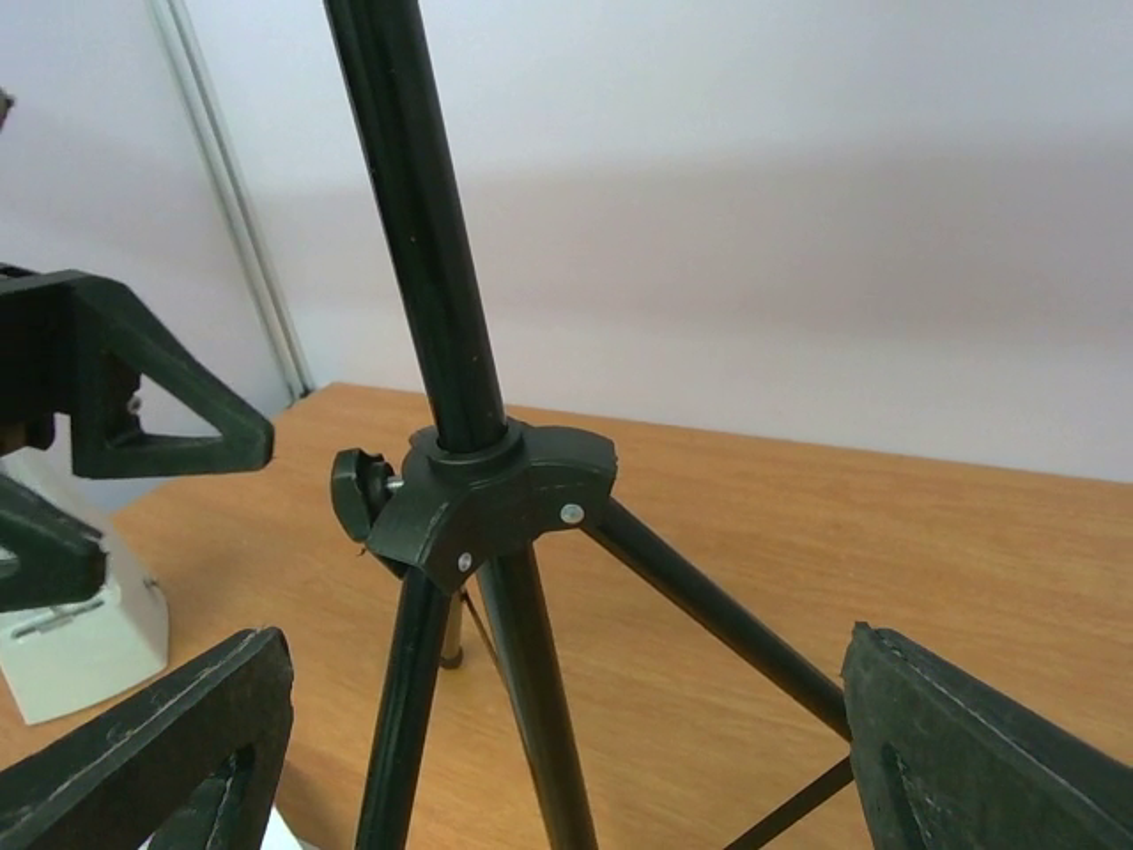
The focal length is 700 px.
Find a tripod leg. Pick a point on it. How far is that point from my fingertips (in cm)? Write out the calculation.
Where the fingertips would meet: pixel (566, 667), depth ≈ 9.5 cm
Tripod leg: pixel (508, 585), depth ≈ 19.2 cm
Ahead = object depth − fingertip depth = 19.2 − 9.5 = 9.7 cm
Right of the fingertips ≈ -1.5 cm
Down from the fingertips ≈ 1.2 cm
Straight-line distance = √(ahead² + right² + down²) = √(9.7² + (-1.5)² + 1.2²) = 9.9 cm
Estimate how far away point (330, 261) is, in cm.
86.1
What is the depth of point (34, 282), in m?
0.212
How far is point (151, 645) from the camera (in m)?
0.508
